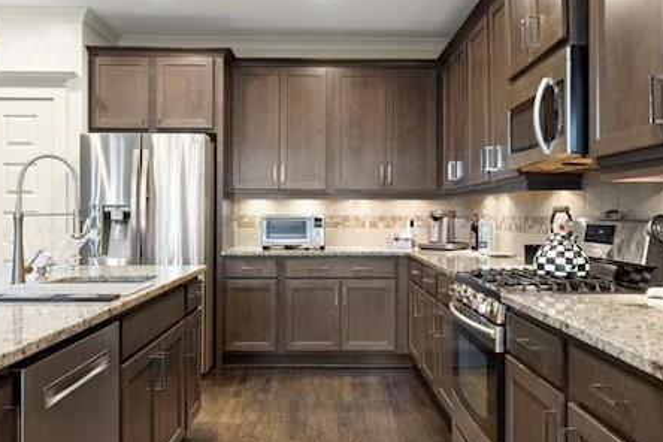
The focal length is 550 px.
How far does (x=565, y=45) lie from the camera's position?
203cm

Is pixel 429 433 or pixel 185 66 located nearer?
pixel 429 433

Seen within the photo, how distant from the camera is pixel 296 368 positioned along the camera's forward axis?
4406mm

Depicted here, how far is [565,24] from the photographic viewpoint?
6.55ft

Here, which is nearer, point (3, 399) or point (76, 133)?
point (3, 399)

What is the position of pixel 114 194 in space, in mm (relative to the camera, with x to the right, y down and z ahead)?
(-1586, -191, 4067)

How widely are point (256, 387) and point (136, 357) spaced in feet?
6.71

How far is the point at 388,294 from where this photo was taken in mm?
4367

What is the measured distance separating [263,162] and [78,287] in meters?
2.57

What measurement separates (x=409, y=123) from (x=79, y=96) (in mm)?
2621

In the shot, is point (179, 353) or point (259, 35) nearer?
point (179, 353)

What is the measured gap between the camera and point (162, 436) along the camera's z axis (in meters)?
2.32

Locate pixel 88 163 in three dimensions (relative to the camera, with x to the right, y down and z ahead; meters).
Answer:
(-1.79, -0.42, 4.11)

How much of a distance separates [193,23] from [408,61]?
1.77 metres

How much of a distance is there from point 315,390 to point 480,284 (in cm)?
199

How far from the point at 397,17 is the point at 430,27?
380mm

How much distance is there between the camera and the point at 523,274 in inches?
95.2

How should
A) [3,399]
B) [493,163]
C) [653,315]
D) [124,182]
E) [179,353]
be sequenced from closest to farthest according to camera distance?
[3,399] → [653,315] → [179,353] → [493,163] → [124,182]

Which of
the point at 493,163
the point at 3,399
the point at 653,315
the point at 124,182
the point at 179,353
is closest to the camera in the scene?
the point at 3,399

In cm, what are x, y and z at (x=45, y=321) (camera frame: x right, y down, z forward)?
(-76, 27, 149)

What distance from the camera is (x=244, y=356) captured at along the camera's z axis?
4.42m

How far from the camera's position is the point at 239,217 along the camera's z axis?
4.98 metres

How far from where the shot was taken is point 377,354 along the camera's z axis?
4.41m
